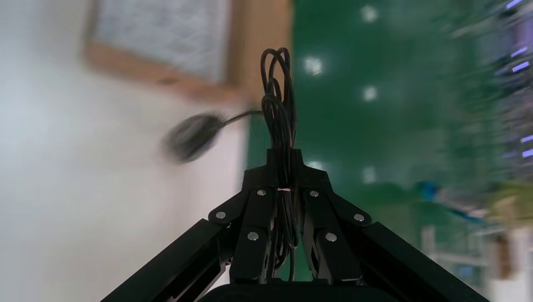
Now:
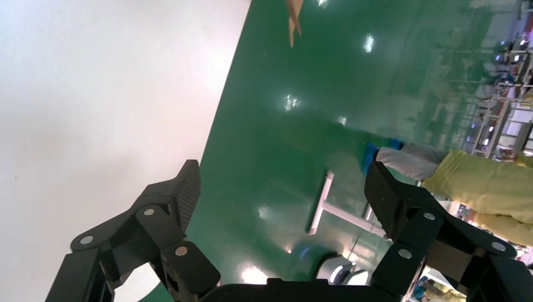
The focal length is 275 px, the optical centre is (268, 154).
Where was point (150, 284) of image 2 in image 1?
out of view
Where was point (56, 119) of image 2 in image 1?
[116, 272]
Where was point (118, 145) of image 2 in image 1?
hidden
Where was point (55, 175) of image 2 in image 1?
out of view
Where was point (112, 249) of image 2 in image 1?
on the gripper
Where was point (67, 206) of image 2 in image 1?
out of view
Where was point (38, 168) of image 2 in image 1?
out of view
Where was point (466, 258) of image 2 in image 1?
on the gripper
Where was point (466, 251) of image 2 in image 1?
on the gripper
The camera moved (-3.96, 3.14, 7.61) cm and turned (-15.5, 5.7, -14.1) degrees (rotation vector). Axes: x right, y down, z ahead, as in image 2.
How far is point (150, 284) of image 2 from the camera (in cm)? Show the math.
In image 1: out of view, so can't triangulate
Estimated depth ≈ 33.8 cm
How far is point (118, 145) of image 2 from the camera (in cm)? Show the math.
In image 1: hidden, so can't triangulate
Estimated depth ≈ 27.5 cm
